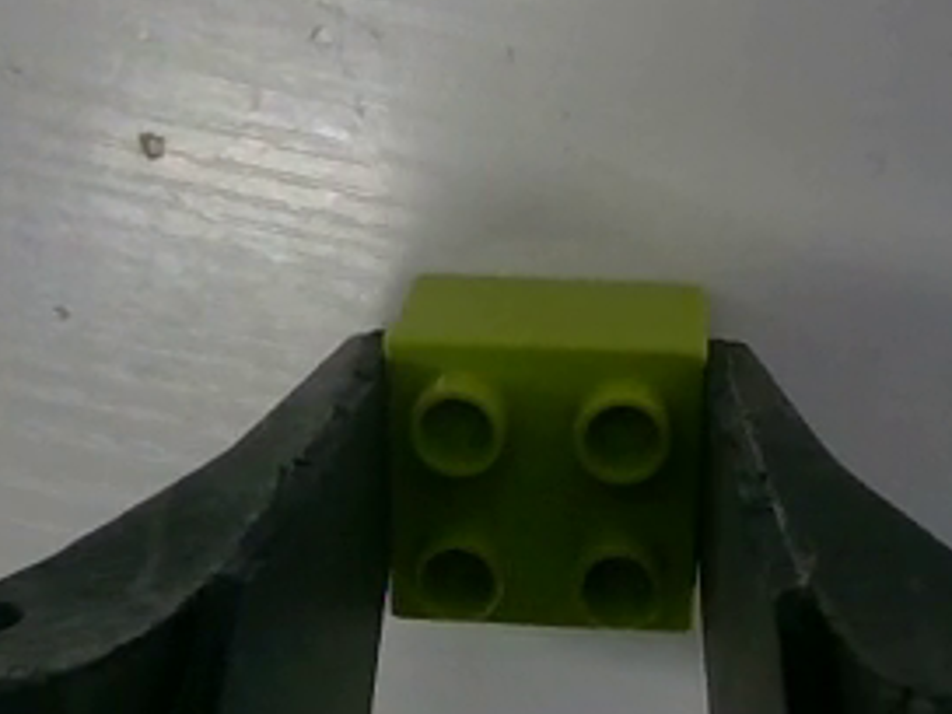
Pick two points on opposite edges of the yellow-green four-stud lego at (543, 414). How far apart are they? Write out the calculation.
True span ≈ 3.4 cm
Edges: (534, 623), (549, 281)
Span in pixels = √((549 − 534)² + (623 − 281)²) = 342 px
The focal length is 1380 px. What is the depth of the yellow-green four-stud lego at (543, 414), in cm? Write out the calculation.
Distance = focal length × true span ÷ span in pixels = 1380 × 3.4 ÷ 342 = 13.7 cm
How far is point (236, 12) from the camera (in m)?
0.140
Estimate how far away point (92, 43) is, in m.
0.142
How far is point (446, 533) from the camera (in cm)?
13.5
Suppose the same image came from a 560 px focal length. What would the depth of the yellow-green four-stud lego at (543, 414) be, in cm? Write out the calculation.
Distance = focal length × true span ÷ span in pixels = 560 × 3.4 ÷ 342 = 5.6 cm
